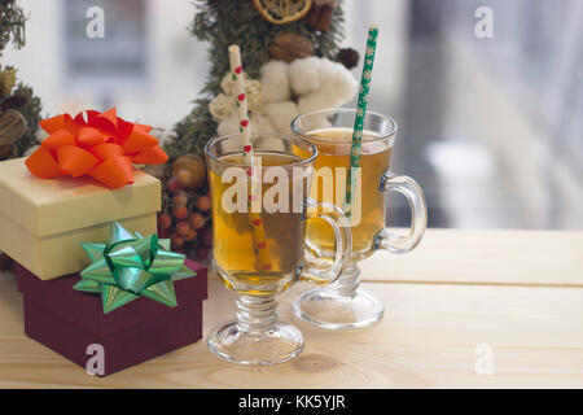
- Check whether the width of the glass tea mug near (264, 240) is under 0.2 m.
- Yes.
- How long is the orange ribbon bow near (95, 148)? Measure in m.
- Looks like 0.090 m.
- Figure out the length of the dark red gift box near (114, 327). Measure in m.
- Around 0.117 m, longest side.
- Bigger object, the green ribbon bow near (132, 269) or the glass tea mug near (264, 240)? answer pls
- bigger is the glass tea mug
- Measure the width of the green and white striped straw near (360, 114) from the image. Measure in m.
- 0.005 m or so.
